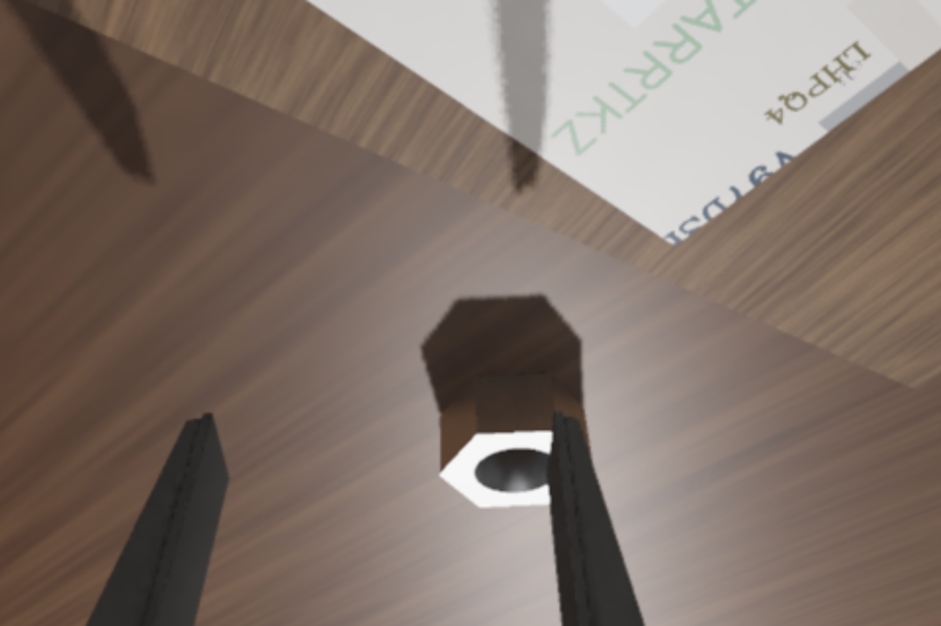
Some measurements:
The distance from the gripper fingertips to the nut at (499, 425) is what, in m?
Approx. 0.028 m
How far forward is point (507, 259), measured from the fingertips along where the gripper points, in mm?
Approx. 24 mm
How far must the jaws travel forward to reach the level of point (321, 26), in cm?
Approx. 1.8 cm
